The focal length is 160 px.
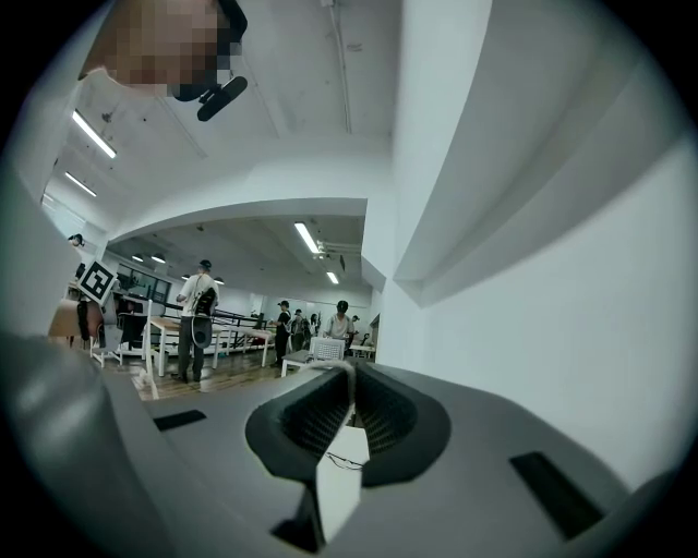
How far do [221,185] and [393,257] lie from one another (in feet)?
6.778

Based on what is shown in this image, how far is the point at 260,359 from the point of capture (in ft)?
12.830

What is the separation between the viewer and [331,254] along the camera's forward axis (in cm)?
396.5

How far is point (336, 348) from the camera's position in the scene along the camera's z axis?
1947 millimetres

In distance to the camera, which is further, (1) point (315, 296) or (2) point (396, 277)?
(1) point (315, 296)

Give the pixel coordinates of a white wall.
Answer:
(567, 274)

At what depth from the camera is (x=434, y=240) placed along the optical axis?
0.478 meters

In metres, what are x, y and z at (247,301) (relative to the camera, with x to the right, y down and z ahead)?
(-3.567, 0.686, 4.950)

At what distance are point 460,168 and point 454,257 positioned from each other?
1.088 feet

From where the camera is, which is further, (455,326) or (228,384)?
(228,384)

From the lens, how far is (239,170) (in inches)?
58.08

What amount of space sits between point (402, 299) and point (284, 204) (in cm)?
127.6

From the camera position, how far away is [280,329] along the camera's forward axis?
12.341ft

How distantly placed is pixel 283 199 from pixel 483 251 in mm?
1460

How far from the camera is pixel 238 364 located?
3033 mm

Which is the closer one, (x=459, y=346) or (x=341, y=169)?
(x=459, y=346)

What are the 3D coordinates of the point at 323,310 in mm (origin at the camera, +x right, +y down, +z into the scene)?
(-921, 904, 5000)

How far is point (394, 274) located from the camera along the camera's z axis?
0.819 meters
